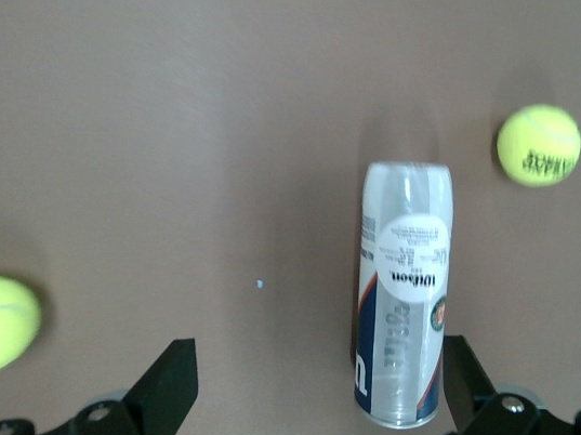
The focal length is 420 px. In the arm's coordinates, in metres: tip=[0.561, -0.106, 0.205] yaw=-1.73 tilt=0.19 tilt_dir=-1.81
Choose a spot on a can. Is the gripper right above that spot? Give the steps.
Can: pixel (406, 319)
Spot straight below the gripper: (288, 228)
Gap right in the image ≈ 0.086 m
Gap up in the image ≈ -0.063 m
Image right, in the arm's axes = (cos(yaw), sin(yaw)) = (cos(-1.73), sin(-1.73)) = (-0.159, -0.987)
Image up, in the arm's axes = (-sin(yaw), cos(yaw)) = (0.987, -0.159)
Move = gap right * image right + gap up * image up = 0.086 * (-0.159, -0.987) + (-0.063) * (0.987, -0.159) = (-0.076, -0.075) m
New position = tip + move = (0.561, -0.106) + (-0.076, -0.075) = (0.485, -0.181) m
Distance to move = sqrt((-0.076)^2 + (-0.075)^2) = 0.107 m
Lined up (within 0.02 m)? 0.107 >= 0.02, so no
